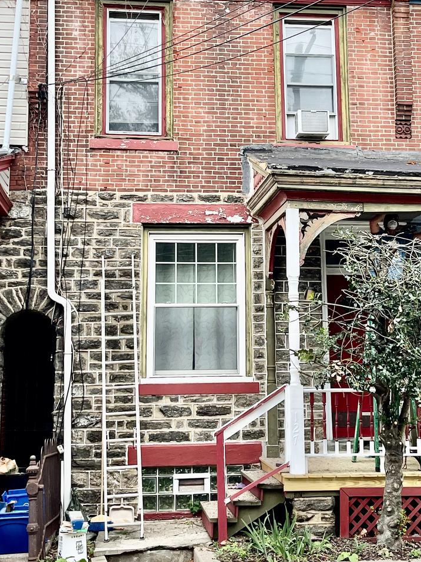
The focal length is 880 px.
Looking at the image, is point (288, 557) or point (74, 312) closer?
point (288, 557)

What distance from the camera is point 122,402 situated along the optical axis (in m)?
11.5

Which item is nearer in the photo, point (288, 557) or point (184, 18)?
point (288, 557)

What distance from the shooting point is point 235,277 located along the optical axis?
12.0 meters

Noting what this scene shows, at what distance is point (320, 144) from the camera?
40.1 feet

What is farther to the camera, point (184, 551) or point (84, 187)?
point (84, 187)

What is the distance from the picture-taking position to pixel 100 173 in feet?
38.9

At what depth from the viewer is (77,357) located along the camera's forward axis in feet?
37.8

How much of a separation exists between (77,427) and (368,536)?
3.92 m

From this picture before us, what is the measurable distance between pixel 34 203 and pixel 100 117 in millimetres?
1483

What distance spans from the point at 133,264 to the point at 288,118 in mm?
3048

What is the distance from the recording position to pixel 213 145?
12.1m

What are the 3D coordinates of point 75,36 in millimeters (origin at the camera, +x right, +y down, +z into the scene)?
(-1859, -3355, 12029)

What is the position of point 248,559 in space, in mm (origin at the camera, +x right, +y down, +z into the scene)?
(388, 2788, 9048)

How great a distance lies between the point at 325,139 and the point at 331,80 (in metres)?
0.94

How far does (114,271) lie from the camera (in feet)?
38.4

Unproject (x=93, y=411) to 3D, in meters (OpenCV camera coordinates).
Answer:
(-1.50, 1.66, 11.49)

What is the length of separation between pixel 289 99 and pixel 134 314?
3.80m

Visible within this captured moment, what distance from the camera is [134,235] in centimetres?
1180

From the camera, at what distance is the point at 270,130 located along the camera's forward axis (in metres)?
12.3

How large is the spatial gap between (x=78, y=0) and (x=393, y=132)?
15.7 feet
